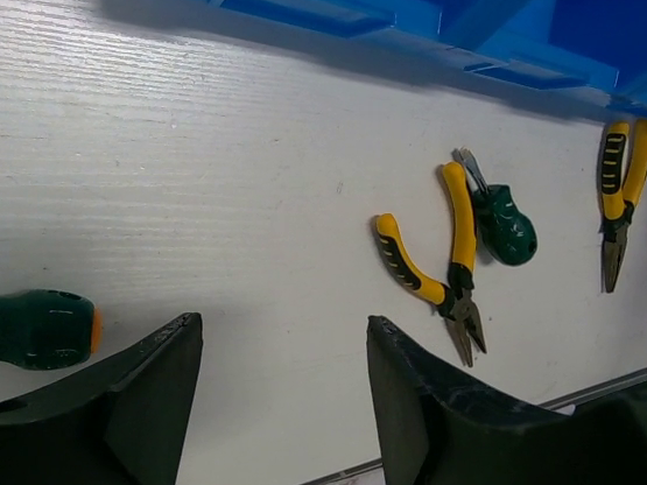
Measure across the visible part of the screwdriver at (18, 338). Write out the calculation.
Actual span ≈ 3.0 cm
Edges: (18, 293), (18, 366)
Apparent span = 366 − 293 = 73 px
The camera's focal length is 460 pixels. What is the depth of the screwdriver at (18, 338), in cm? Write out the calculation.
Distance from the camera = focal length × actual span / apparent span = 460 × 3.0 / 73 = 18.9 cm
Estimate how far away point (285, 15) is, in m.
0.200
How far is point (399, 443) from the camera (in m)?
0.099
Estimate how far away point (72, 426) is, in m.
0.067
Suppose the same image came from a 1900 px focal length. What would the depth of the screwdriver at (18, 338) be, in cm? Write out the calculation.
Distance from the camera = focal length × actual span / apparent span = 1900 × 3.0 / 73 = 78.1 cm
